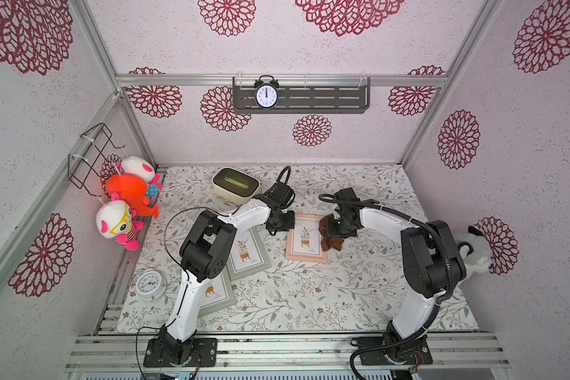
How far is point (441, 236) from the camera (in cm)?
52.0
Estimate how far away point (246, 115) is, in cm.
108.6
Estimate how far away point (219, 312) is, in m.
0.83
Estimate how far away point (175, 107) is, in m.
1.05
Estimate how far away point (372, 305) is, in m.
0.85
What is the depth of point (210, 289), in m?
0.86
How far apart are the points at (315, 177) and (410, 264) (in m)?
0.71
